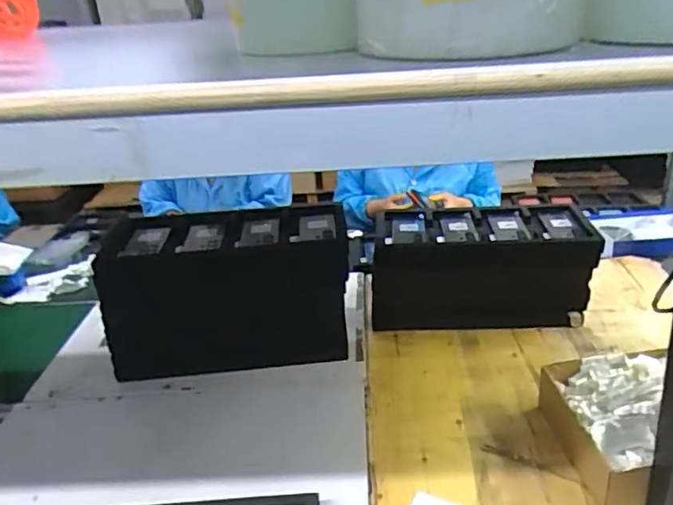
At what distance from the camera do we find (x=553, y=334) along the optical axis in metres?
1.239

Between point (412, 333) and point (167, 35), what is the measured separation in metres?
0.828

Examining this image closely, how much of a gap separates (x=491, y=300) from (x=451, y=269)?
12.2cm

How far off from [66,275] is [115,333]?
0.613 meters

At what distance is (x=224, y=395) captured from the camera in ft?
3.788

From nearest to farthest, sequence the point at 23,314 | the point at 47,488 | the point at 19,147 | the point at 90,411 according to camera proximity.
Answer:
the point at 19,147
the point at 47,488
the point at 90,411
the point at 23,314

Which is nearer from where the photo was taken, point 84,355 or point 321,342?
point 321,342

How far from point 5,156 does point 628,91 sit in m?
0.450

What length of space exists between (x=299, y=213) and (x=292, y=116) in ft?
2.780

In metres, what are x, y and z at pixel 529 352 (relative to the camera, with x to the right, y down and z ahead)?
(0.425, 0.220, 1.220)

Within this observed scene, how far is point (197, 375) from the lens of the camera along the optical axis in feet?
3.955

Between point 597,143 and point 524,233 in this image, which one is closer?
point 597,143

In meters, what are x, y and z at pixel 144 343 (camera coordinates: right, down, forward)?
(-0.403, 0.192, 1.221)

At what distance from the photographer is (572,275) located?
3.948 feet

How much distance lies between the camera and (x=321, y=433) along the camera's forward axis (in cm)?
104.2

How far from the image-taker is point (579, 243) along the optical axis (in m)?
1.157

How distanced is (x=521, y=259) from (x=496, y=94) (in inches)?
33.43

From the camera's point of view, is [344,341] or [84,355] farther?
[84,355]

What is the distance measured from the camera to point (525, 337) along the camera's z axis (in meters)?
1.246

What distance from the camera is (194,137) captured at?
409 mm

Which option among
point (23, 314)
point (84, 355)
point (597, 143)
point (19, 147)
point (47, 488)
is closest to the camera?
point (597, 143)

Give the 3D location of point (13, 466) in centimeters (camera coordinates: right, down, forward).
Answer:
(-62.6, 41.6, 113.8)

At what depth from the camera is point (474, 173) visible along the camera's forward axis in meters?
1.837
